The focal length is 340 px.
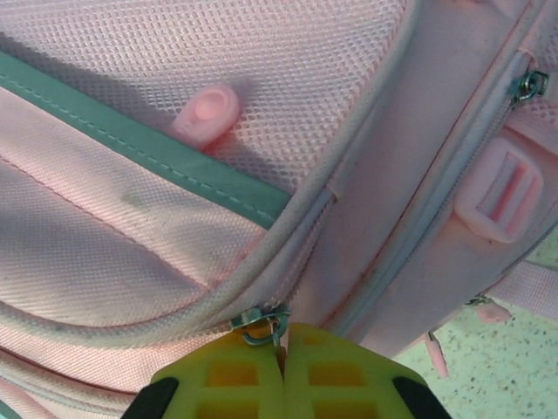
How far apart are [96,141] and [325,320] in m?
0.088

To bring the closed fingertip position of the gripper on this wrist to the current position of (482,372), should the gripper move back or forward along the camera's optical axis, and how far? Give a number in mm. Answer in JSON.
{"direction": "forward", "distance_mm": 102}

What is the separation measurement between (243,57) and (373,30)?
0.037 metres

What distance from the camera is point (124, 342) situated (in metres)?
0.084

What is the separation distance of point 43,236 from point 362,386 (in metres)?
0.093

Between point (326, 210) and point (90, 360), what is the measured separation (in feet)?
0.269

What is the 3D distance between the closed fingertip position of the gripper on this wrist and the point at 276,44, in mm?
83

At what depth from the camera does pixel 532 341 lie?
190 millimetres

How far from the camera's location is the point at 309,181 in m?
0.082

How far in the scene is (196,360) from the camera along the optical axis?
69 millimetres

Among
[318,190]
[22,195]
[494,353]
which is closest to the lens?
[318,190]

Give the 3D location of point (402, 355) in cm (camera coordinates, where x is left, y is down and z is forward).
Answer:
(-7.3, 8.6, 20.4)

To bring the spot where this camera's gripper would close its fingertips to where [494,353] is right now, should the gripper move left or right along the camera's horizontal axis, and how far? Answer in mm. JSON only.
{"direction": "right", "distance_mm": 122}

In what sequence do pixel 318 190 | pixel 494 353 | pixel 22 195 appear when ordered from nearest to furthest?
pixel 318 190
pixel 22 195
pixel 494 353

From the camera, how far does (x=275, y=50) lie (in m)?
0.096

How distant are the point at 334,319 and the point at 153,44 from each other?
0.102m

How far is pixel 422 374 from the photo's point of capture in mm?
202

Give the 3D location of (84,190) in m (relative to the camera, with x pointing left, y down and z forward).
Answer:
(0.058, -0.007, 0.099)

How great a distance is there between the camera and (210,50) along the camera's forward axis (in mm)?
101

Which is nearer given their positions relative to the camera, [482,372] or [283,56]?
[283,56]

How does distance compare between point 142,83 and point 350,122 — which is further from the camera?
point 142,83

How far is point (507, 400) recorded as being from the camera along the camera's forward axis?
7.56 inches

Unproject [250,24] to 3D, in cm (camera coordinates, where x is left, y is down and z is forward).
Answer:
(0.9, -5.5, 9.9)

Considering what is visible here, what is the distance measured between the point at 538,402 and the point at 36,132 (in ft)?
0.884

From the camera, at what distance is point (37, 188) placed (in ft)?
0.343

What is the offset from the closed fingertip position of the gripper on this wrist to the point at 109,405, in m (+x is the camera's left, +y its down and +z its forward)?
(0.054, 0.025, 0.012)

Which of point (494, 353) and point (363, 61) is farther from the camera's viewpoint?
point (494, 353)
